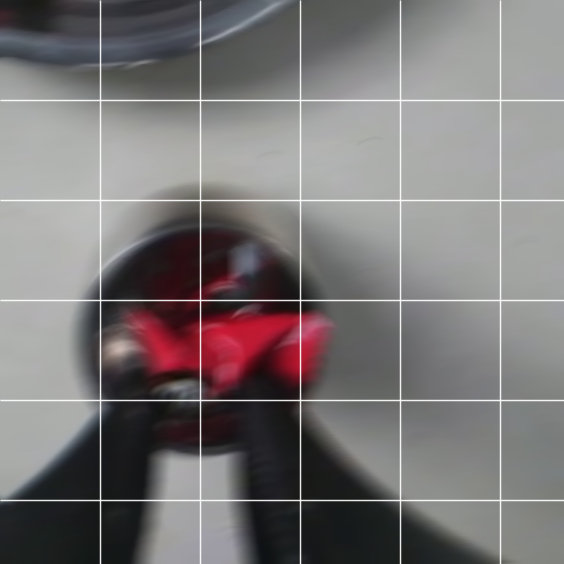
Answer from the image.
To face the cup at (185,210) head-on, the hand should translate 0.2 inches left and 1.1 inches up.
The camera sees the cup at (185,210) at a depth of 6.2 inches.
